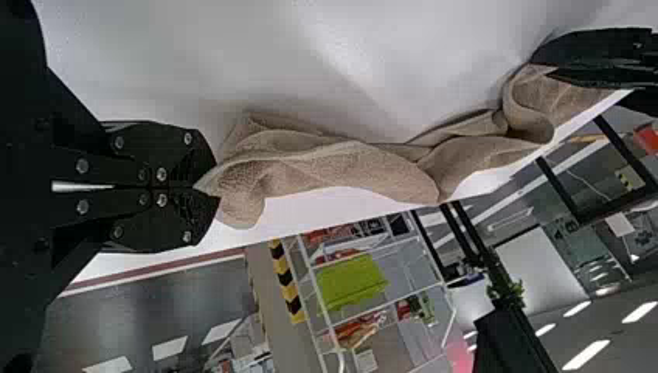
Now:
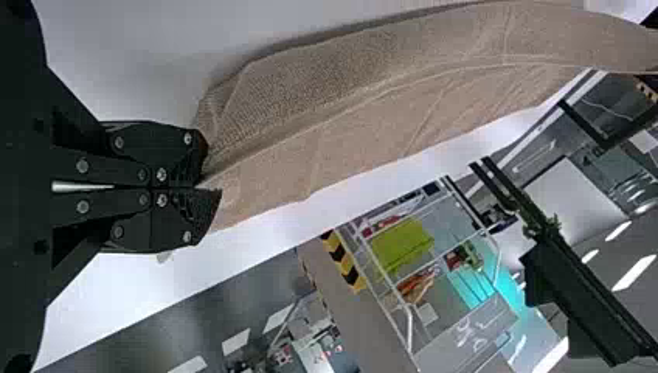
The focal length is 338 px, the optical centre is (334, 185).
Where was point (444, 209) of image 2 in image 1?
[408, 252]
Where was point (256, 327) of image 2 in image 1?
[197, 335]
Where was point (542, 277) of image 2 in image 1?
[494, 347]
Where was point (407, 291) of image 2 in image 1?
[345, 335]
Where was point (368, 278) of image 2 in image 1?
[307, 312]
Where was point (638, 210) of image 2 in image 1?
[599, 292]
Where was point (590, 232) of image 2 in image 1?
[550, 304]
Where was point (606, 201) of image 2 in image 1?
[570, 276]
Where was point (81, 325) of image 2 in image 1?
out of view
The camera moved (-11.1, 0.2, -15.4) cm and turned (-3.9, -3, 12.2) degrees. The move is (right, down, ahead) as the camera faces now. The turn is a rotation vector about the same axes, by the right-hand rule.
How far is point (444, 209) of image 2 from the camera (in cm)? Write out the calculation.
In image 1: (408, 252)
Lens distortion: small
Corrected for the turn = (408, 252) rotated by (3.9, 3, -12.2) degrees = (436, 210)
Disparity in x = 436 - 444 = -8 px, too small to triangulate
Depth ≈ 239.2 cm
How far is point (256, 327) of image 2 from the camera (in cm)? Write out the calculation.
In image 1: (197, 335)
Lens distortion: small
Corrected for the turn = (197, 335) rotated by (3.9, 3, -12.2) degrees = (251, 328)
Disparity in x = 251 - 256 = -5 px, too small to triangulate
Depth ≈ 649.5 cm
